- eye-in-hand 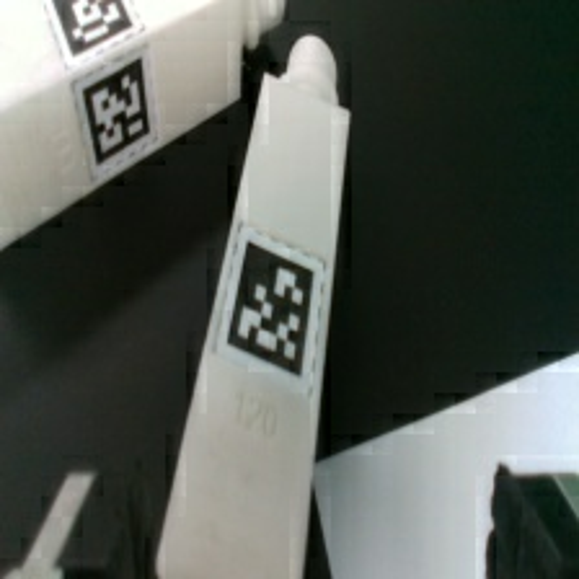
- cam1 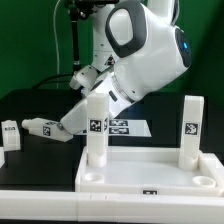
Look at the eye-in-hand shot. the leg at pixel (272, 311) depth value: 11 centimeters
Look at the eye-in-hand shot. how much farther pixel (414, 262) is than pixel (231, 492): 7 centimeters
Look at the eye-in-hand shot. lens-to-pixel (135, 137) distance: 15 centimeters
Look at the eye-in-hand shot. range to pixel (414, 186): 18 centimeters
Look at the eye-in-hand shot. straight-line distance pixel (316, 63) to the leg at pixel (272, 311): 6 centimeters
